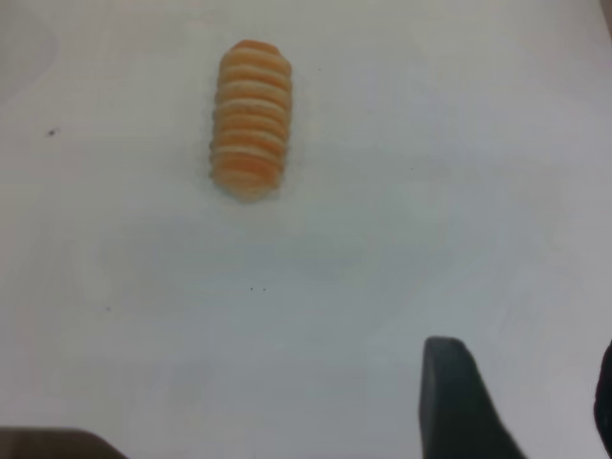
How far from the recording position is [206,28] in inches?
22.22

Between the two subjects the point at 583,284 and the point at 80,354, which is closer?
the point at 80,354

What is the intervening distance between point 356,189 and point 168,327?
7.41 inches

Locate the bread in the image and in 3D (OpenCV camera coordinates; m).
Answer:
[251, 119], at (-0.040, -0.092, 0.466)

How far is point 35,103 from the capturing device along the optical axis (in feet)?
1.71

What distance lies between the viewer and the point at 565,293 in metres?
0.45

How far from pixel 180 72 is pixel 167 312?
0.763 feet

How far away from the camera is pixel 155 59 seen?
0.55 m

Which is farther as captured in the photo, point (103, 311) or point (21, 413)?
point (103, 311)

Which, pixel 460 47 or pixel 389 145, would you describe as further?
pixel 460 47

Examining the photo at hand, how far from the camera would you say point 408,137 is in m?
0.51

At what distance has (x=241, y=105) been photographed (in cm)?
47.2

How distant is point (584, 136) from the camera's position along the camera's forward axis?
51.8cm

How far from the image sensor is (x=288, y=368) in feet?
1.38

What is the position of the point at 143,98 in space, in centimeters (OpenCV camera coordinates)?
(-14.1, -12.3, 52.6)

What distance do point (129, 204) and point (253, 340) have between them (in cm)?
15.6

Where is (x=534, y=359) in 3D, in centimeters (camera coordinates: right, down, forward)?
(17.0, 9.1, 42.9)

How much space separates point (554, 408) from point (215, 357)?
243mm
